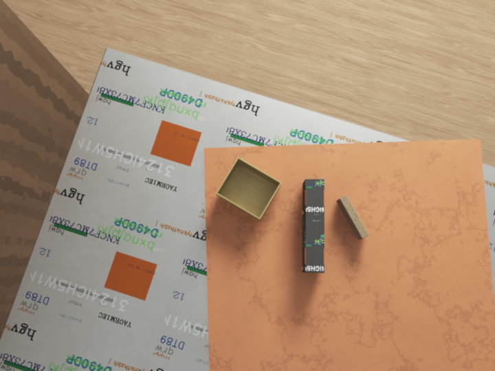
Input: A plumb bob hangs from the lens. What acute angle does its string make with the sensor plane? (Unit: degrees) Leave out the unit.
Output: 82
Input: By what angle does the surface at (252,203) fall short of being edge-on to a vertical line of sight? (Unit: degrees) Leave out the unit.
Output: 90
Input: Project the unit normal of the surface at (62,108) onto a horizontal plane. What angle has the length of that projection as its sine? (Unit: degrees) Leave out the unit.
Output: 90
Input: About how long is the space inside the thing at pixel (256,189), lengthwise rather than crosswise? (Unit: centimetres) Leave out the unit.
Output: 7
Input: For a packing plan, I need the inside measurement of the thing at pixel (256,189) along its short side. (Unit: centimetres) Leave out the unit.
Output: 5
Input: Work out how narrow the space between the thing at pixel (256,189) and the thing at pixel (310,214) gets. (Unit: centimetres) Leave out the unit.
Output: 3
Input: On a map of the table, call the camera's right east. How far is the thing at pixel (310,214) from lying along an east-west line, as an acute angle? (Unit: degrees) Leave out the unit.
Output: 89
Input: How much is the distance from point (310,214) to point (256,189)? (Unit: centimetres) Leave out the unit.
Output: 9
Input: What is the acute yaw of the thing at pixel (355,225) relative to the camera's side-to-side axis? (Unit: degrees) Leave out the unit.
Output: 61
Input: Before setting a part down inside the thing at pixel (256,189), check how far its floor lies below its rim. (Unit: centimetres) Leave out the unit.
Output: 4
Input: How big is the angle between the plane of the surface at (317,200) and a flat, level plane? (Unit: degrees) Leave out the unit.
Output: 0
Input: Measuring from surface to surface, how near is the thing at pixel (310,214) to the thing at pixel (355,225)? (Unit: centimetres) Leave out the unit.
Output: 2
